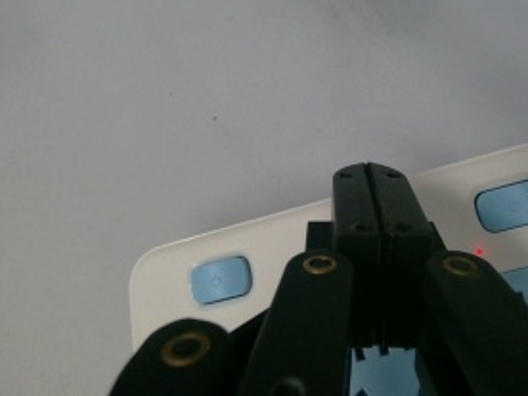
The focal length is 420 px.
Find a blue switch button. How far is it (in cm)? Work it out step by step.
Pixel: (513, 205)
Edge pixels: (508, 186), (518, 225)
Apparent size = sqrt((518 - 508)^2 + (225 - 186)^2) = 40 px
Physical size: about 1.0 cm
Distance from the camera = focal length * physical size / apparent size = 420 * 1.0 / 40 = 10.5 cm
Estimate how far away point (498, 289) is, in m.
0.062
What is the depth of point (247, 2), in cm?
18.4
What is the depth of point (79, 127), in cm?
19.0
